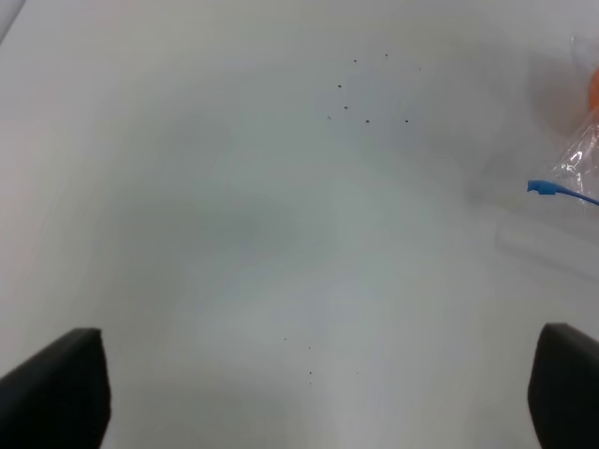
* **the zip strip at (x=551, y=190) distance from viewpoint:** 43.8 cm.
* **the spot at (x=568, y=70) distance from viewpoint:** 51.7 cm.
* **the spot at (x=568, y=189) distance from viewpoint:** 43.8 cm.
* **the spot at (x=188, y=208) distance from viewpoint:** 42.2 cm.
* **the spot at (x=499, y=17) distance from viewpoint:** 56.1 cm.
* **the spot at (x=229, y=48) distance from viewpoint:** 52.2 cm.
